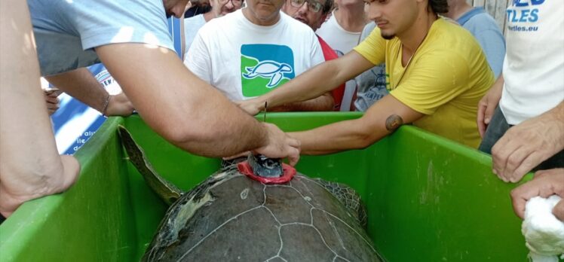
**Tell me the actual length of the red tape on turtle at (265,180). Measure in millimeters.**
I'd say 156 millimeters.

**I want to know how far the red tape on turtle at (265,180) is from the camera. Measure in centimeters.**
About 198.4 centimeters.

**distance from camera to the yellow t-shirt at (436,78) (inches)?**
Approximately 90.8 inches.

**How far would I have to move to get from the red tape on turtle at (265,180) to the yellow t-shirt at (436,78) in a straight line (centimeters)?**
Roughly 67.8 centimeters.

